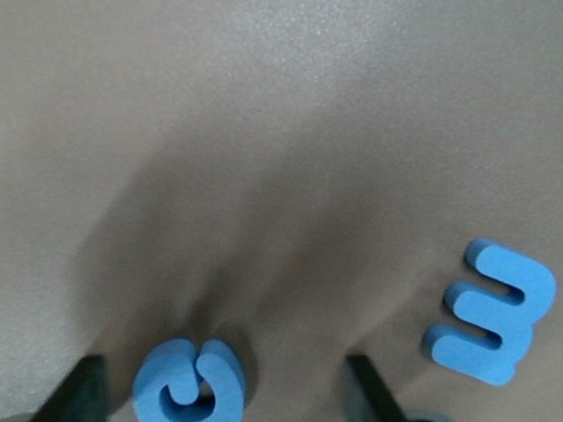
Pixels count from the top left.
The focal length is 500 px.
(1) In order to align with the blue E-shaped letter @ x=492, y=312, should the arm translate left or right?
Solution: Right
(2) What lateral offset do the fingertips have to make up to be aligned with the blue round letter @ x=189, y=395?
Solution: Left by 0.8 cm
